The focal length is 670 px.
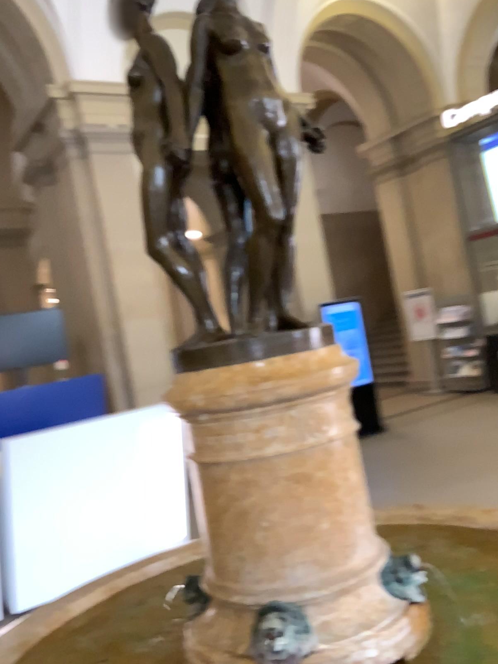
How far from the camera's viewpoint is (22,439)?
14.9 feet

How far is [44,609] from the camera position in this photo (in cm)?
218

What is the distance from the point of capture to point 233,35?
5.34 ft

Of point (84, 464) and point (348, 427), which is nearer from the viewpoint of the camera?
point (348, 427)

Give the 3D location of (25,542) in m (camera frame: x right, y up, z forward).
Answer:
(-1.48, -1.39, 4.48)

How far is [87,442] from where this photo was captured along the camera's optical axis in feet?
15.8

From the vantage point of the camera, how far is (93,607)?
2.26m

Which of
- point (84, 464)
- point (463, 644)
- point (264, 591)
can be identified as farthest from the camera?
point (84, 464)

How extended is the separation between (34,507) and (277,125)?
3.69 metres

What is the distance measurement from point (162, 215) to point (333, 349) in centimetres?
55

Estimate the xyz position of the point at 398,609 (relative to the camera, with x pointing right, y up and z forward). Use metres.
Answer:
(0.36, -0.67, 1.62)

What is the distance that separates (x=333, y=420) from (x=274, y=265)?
404 mm

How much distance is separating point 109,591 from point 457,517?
125cm

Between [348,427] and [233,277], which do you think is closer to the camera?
[348,427]

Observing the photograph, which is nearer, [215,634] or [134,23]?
[215,634]

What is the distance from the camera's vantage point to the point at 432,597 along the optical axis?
1.94 m

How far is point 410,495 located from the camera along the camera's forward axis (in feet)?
9.02

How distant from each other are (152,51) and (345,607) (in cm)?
145

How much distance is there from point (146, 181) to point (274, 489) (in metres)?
0.83

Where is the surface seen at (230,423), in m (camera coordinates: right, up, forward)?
(-0.04, -0.22, 1.58)

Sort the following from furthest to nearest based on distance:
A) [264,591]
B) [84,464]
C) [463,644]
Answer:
[84,464] → [463,644] → [264,591]

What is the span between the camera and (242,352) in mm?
1615

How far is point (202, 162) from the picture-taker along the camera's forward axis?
5.99 ft
